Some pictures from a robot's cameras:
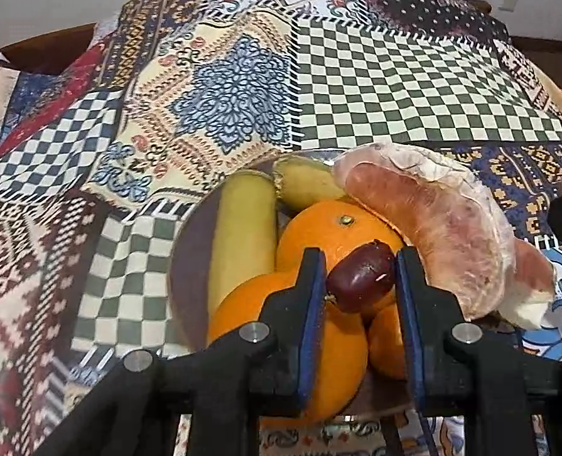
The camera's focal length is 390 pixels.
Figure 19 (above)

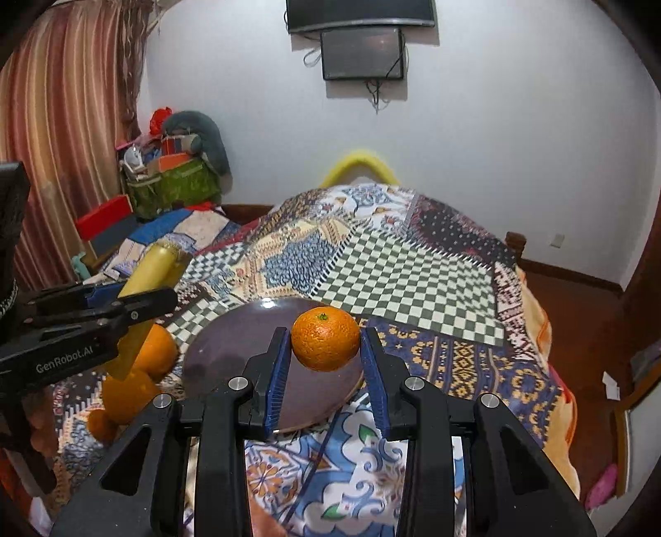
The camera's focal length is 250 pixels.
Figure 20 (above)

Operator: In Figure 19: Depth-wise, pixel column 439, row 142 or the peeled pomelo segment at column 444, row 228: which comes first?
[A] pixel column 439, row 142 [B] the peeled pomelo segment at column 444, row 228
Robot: [B]
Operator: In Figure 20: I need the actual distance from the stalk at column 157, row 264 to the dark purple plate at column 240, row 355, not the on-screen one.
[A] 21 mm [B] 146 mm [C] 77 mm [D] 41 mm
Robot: [B]
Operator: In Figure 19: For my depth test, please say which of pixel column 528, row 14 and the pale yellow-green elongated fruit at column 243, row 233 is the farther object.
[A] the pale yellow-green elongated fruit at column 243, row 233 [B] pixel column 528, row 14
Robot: [B]
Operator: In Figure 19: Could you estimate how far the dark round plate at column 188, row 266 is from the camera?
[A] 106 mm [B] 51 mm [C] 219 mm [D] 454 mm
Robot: [C]
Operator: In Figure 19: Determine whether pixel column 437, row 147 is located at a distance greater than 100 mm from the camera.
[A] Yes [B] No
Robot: [A]
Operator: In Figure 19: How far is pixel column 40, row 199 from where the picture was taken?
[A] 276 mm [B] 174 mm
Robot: [A]
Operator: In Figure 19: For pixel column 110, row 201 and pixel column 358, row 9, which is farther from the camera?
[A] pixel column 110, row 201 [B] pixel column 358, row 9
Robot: [B]
